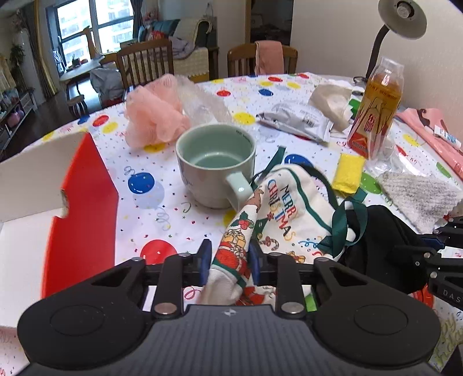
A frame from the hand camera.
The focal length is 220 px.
Left/right direction to push the cardboard box at 55,250 to the pale green mug: right.
the cardboard box at 55,250 is the destination; in depth from the camera, the balloon-print cloth at 161,221 goes closer
the on-screen vertical direction for getting the balloon-print cloth at 161,221 to the pale green mug is up
If the balloon-print cloth at 161,221 were picked up and set down at the cardboard box at 55,250, it would have traveled across the image to the left.
For the cardboard box at 55,250 versus the pale green mug in the camera frame, the vertical direction is down.
the cardboard box at 55,250 is the destination; in depth from the camera, the pale green mug goes closer
